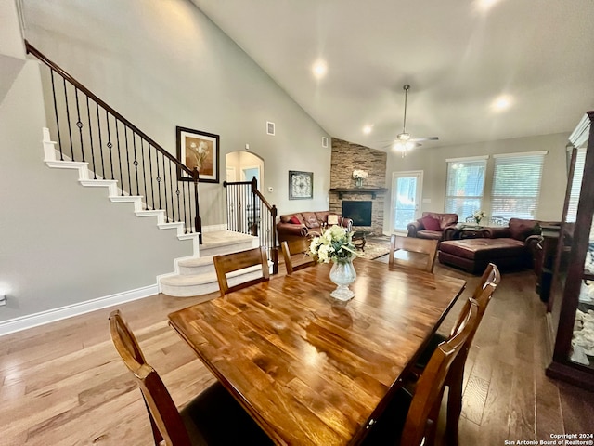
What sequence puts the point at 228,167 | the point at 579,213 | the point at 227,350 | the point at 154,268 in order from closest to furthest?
the point at 227,350 → the point at 579,213 → the point at 154,268 → the point at 228,167

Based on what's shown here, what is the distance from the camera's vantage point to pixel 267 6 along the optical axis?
387 centimetres

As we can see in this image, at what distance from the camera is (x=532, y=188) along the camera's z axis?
548 cm

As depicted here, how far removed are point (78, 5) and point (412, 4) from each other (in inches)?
176

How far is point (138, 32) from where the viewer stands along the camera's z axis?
386 cm

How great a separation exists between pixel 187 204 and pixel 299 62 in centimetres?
351

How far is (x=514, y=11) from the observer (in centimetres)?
290

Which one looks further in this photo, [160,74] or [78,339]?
[160,74]

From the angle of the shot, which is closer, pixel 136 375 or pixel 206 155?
pixel 136 375

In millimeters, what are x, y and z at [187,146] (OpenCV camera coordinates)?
(-2013, -1401, 4496)

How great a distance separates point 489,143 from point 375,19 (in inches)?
179

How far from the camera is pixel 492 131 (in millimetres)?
5586

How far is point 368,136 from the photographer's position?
22.7ft

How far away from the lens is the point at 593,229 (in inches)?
67.0

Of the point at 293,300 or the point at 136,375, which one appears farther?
the point at 293,300

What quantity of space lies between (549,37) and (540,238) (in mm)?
2996

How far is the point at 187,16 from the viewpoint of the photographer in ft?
14.2

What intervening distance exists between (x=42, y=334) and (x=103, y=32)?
4054mm

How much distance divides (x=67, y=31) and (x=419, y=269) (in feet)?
17.3

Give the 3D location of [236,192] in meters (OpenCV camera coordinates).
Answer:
(-1.32, -0.65, 5.32)

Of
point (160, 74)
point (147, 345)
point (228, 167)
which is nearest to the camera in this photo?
point (147, 345)

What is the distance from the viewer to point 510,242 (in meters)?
4.59

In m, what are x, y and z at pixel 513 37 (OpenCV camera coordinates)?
(2.82, -2.41, 3.20)
